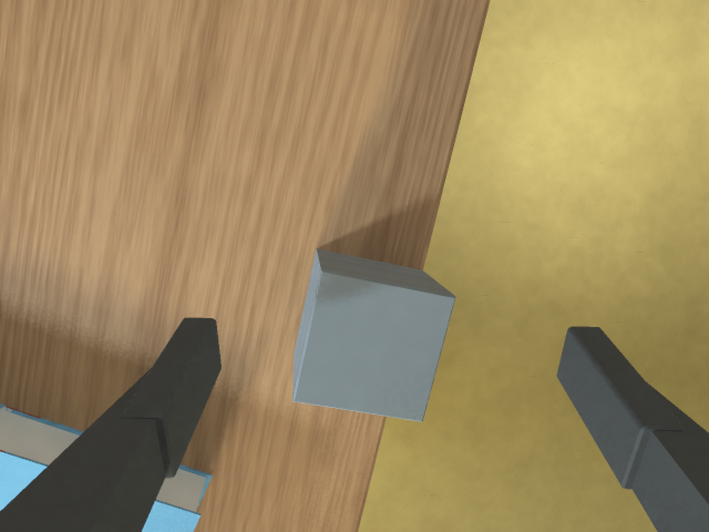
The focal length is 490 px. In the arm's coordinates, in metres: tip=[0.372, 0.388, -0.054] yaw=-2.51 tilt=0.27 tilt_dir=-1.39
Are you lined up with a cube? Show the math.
Cube: pixel (370, 337)
Where the gripper would land: (377, 323)
Offset right in the picture ~ -0.002 m
Offset up in the picture ~ -0.005 m
Picture right, in the arm's axes = (cos(yaw), sin(yaw)) = (cos(-2.51), sin(-2.51)) = (-0.807, -0.590)
Picture up, in the arm's axes = (-sin(yaw), cos(yaw)) = (0.590, -0.807)
Move = offset right * picture right + offset up * picture up = -0.002 * (-0.807, -0.590) + (-0.005) * (0.590, -0.807) = (-0.001, 0.005) m
New position = tip + move = (0.372, 0.388) + (-0.001, 0.005) = (0.371, 0.393) m
Distance to move = sqrt((-0.001)**2 + 0.005**2) = 0.005 m
Lined up (within 0.02 m)? 0.005 < 0.02, so yes
